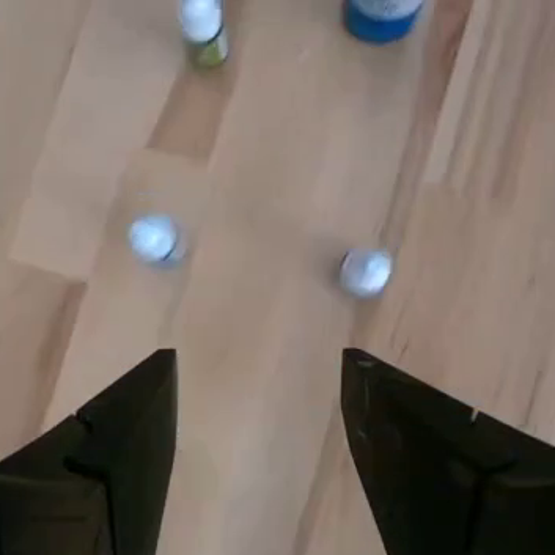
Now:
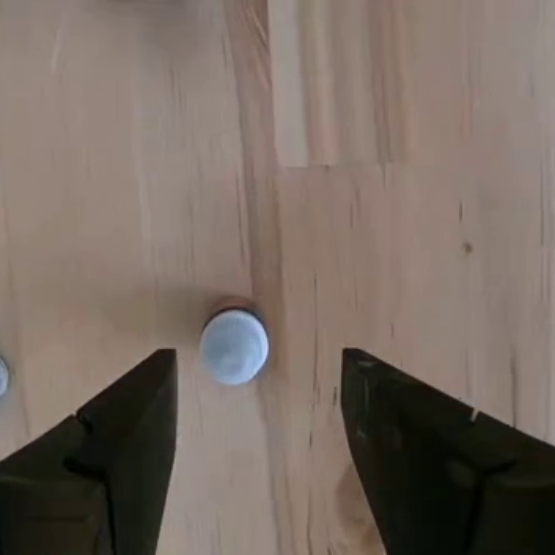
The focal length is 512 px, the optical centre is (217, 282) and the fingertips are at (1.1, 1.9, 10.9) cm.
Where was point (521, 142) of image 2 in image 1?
out of view
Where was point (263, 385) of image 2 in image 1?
[361, 316]
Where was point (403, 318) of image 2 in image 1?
[470, 314]
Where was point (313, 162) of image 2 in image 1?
[447, 184]
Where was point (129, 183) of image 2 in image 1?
[319, 158]
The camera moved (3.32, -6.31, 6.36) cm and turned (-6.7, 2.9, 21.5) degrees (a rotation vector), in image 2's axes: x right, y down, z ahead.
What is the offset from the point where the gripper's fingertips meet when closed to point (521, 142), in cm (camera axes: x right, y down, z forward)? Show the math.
Match in image 1: out of view, so can't triangulate
Depth by eye ≈ 15.4 cm
Right of the camera = (x − centre x) × depth ÷ focal length = (521 − 217) × 15.4 ÷ 512 = 9.1 cm
Down from the camera = (y − centre y) × depth ÷ focal length = (142 − 282) × 15.4 ÷ 512 = -4.2 cm
Offset = (right, down, depth) − fingertips = (9.1, -4.2, 15.4) − (1.1, 1.9, 10.9) = (8.0, -6.1, 4.5) cm
If I closed now, would that point be between the fingertips? no
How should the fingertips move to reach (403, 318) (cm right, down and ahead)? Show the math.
Match in image 1: (470, 314)
Lens distortion: small
With the camera's turn undone = (470, 314) rotated by (6.7, -2.9, -21.5) degrees = (425, 166)
Disparity in y = 166 − 318 = -152 px
Pixels from centre = 166 − 282 = -116 px
Depth = (focal length × move down − pixels from centre × move ahead) ÷ disparity = (512 × (-6.31) − (-116) × 6.36) ÷ (-152) = (-3230.72 − (-737.76)) ÷ (-152) = -2492.96 ÷ (-152) = 16.4 cm
Right of the camera = (x − centre x) × depth ÷ focal length = (403 − 217) × 16.4 ÷ 512 = 6.0 cm
Down from the camera = (y − centre y) × depth ÷ focal length = (318 − 282) × 16.4 ÷ 512 = 1.2 cm
Offset = (right, down, depth) − fingertips = (6.0, 1.2, 16.4) − (1.1, 1.9, 10.9) = (4.9, -0.7, 5.5) cm
If I closed now, would that point be between the fingertips? no
